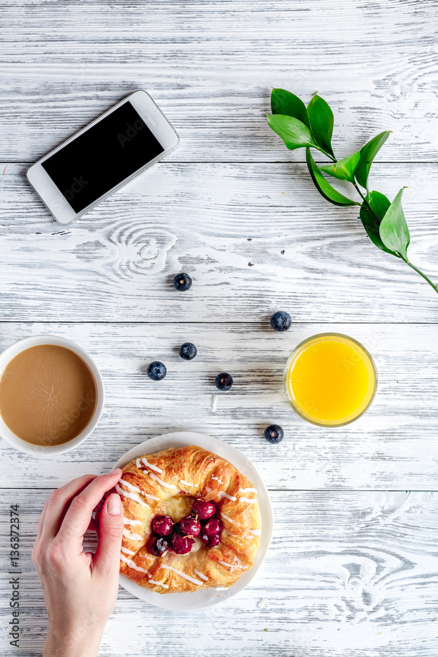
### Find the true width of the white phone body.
57 millimeters or so.

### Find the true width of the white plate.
142 millimeters or so.

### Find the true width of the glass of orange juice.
75 millimeters or so.

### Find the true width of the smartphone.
57 millimeters or so.

